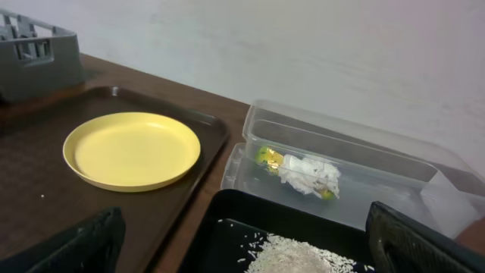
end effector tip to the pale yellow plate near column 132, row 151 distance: 322 mm
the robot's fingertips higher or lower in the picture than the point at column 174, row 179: lower
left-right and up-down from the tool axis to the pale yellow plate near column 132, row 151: left: 165 mm, down: 105 mm
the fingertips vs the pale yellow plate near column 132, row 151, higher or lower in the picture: lower
